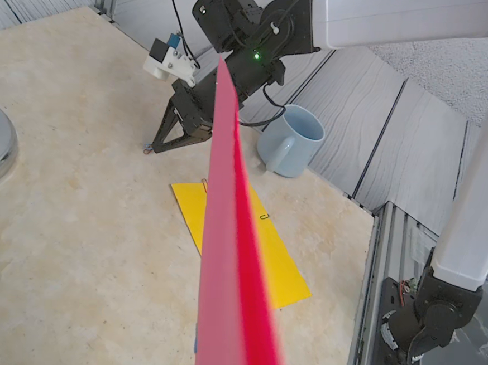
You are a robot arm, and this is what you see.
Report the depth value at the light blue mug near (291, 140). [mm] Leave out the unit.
626
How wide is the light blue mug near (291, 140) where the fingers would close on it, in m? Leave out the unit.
0.095
